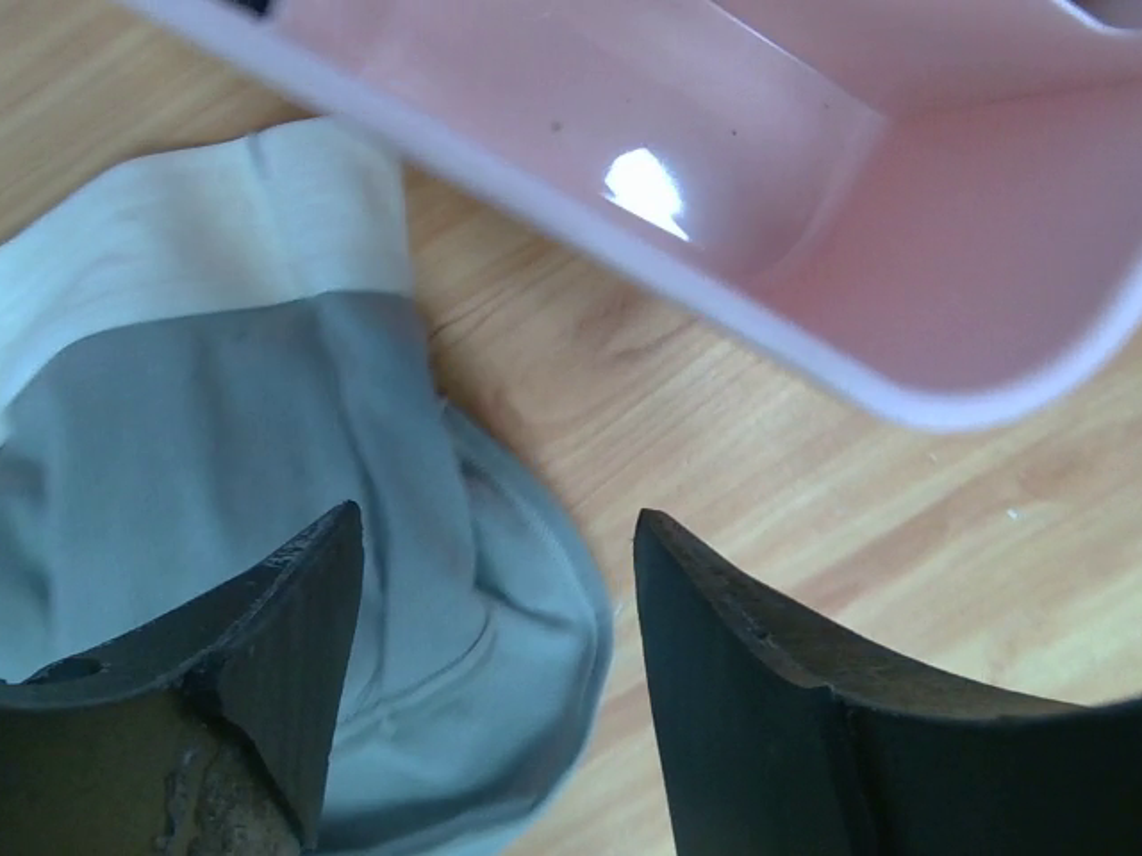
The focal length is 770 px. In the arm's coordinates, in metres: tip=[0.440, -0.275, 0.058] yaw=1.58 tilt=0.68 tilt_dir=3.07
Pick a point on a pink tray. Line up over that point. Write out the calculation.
Pink tray: at (914, 182)
Where the gripper would land: (488, 480)
Offset right in the image ~ 0.085 m
Offset up in the image ~ 0.067 m
Image right, in the arm's axes = (cos(yaw), sin(yaw)) = (cos(1.58), sin(1.58)) = (-0.009, 1.000)
Image up, in the arm's axes = (-sin(yaw), cos(yaw)) = (-1.000, -0.009)
Move = offset right * image right + offset up * image up = 0.085 * (-0.009, 1.000) + 0.067 * (-1.000, -0.009) = (-0.068, 0.084) m
New position = tip + move = (0.440, -0.275) + (-0.068, 0.084) = (0.372, -0.191) m
Length of the move = sqrt((-0.068)**2 + 0.084**2) = 0.108 m
Lined up before the move (within 0.02 m)? 0.108 >= 0.02, so no
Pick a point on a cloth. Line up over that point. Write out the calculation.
Cloth: at (41, 444)
Where the gripper would land: (488, 480)
Offset right in the image ~ -0.090 m
Offset up in the image ~ 0.014 m
Image right, in the arm's axes = (cos(yaw), sin(yaw)) = (cos(1.58), sin(1.58)) = (-0.009, 1.000)
Image up, in the arm's axes = (-sin(yaw), cos(yaw)) = (-1.000, -0.009)
Move = offset right * image right + offset up * image up = -0.090 * (-0.009, 1.000) + 0.014 * (-1.000, -0.009) = (-0.013, -0.090) m
New position = tip + move = (0.440, -0.275) + (-0.013, -0.090) = (0.427, -0.365) m
Length of the move = sqrt((-0.013)**2 + (-0.090)**2) = 0.091 m
Lined up before the move (within 0.02 m)? 0.091 >= 0.02, so no
